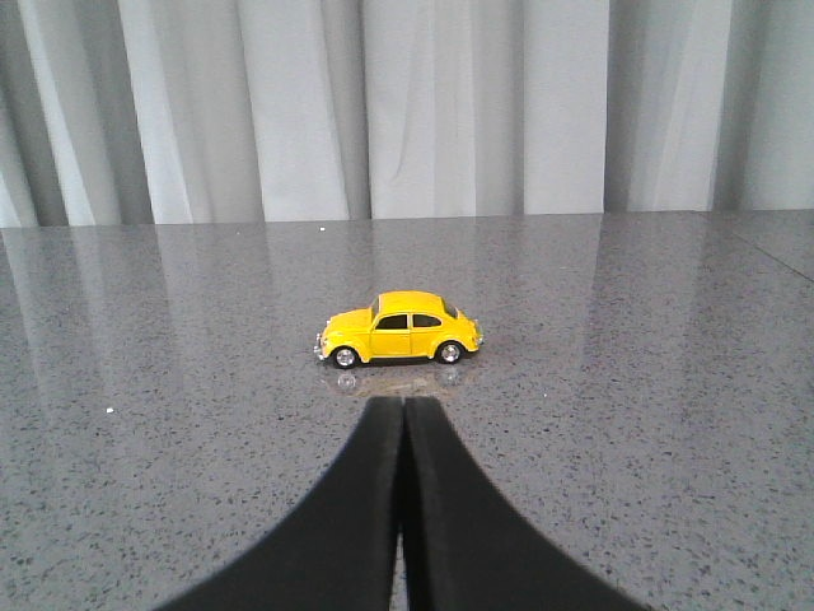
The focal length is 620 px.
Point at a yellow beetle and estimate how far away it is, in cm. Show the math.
Position in the image: (405, 323)
Edges: (322, 332), (477, 324)
Span in the image = √((477 - 322)² + (332 - 324)²) = 155 px
True span ≈ 10.5 cm
Depth = focal length · true span / span in the image = 620 · 10.5 / 155 = 42.0 cm
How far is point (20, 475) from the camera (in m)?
0.317
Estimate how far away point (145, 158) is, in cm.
73.9
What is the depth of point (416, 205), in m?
0.752
